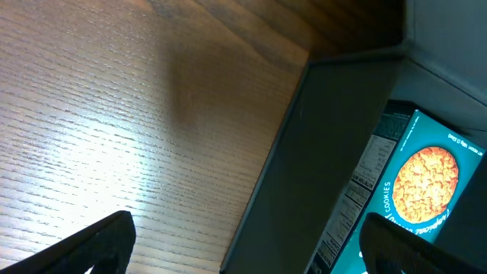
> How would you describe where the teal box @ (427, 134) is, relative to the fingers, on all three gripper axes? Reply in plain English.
123 mm to the right, 1 mm up and 79 mm forward, gripper frame.
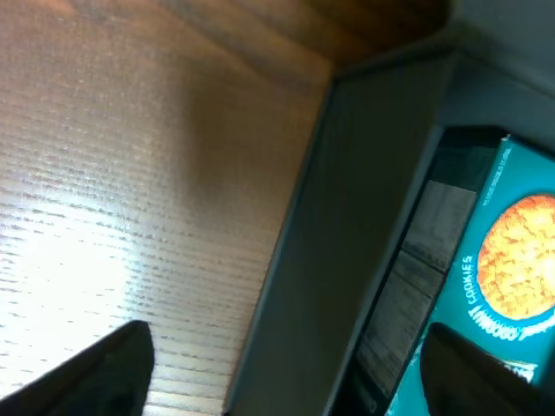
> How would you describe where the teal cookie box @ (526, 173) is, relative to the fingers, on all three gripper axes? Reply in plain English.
103 mm to the right, 16 mm up and 78 mm forward, gripper frame.
